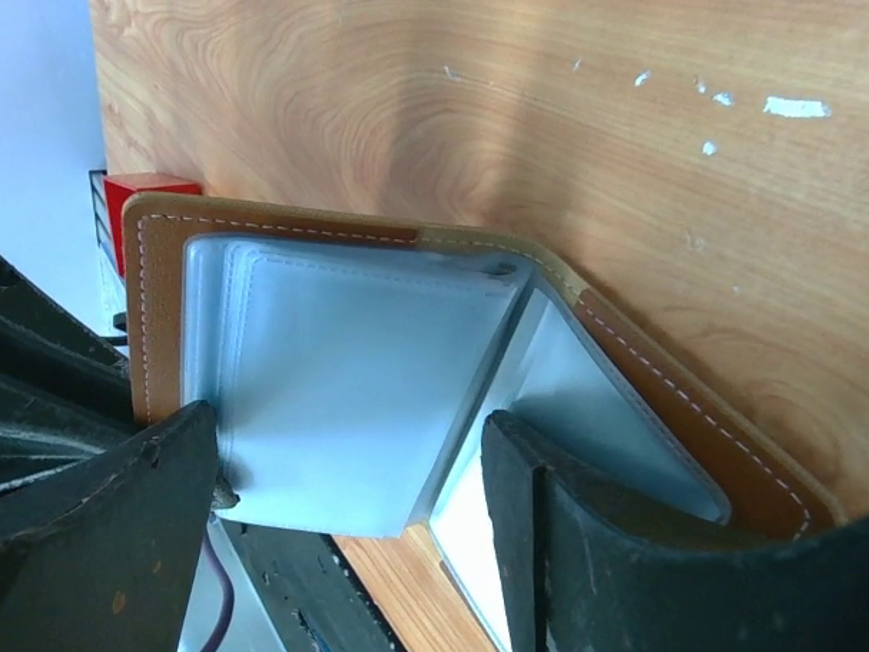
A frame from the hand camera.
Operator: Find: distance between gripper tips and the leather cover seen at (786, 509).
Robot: The gap is 89 mm.
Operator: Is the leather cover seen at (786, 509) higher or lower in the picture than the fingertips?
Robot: The leather cover seen at (786, 509) is lower in the picture.
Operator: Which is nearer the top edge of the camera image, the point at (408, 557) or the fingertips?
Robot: The fingertips are nearer the top of the camera image than the point at (408, 557).
